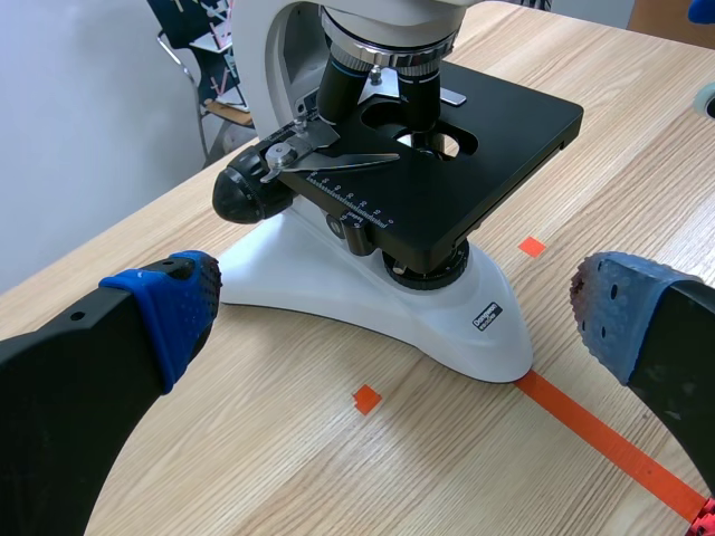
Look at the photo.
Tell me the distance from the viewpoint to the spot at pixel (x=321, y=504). 31.2 centimetres
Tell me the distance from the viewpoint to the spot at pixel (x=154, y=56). 131.9 centimetres
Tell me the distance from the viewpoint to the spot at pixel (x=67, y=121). 122.8 centimetres
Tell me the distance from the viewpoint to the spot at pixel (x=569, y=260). 40.4 centimetres
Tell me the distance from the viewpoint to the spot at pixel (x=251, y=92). 29.7 centimetres
